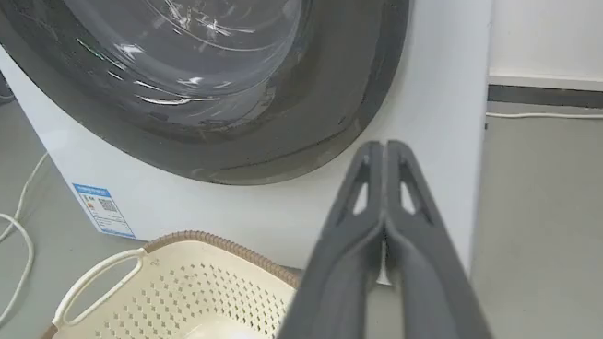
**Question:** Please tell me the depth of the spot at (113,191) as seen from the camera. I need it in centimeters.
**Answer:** 72.8 cm

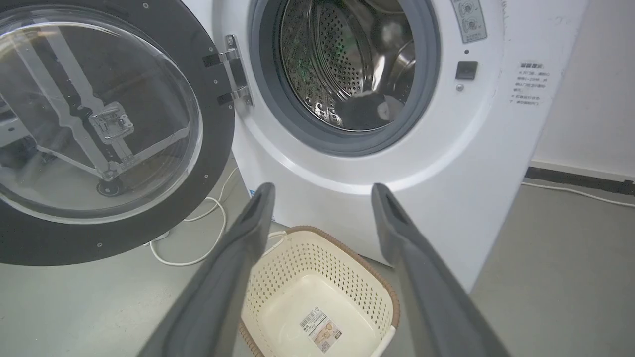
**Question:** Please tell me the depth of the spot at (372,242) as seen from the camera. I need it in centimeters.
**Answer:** 57.4 cm

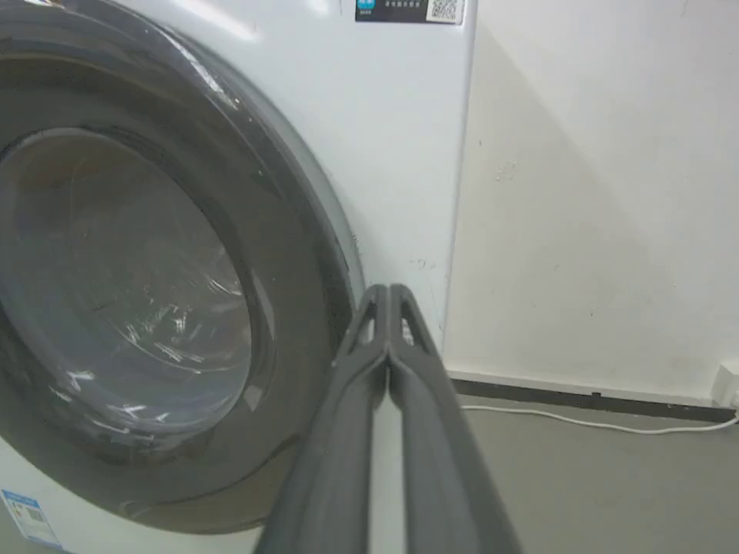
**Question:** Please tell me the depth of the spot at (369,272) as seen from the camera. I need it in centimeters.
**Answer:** 28.8 cm

